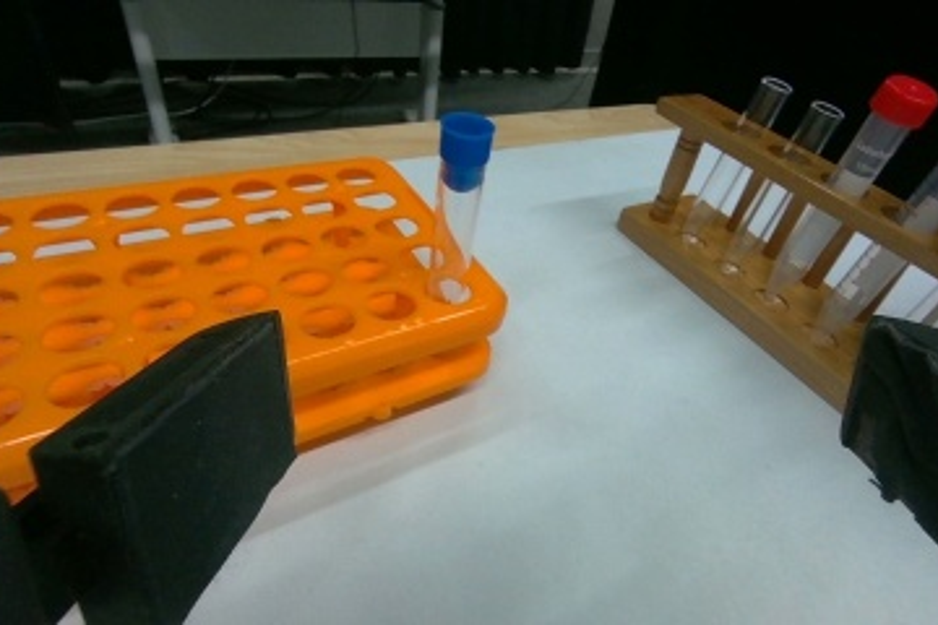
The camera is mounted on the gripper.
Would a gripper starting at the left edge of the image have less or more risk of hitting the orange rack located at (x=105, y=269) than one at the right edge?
More
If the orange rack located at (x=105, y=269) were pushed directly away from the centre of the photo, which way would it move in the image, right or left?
Left
